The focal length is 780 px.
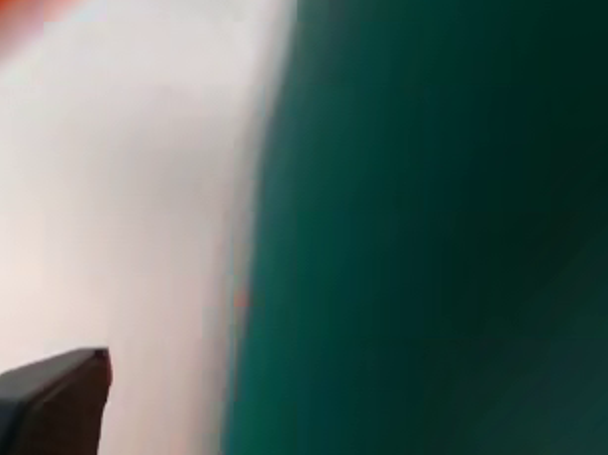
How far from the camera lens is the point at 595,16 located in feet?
0.224

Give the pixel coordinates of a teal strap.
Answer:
(535,226)

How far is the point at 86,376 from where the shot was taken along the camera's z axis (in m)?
0.088

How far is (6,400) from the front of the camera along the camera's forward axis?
7.4cm

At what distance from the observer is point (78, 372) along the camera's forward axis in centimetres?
8.7
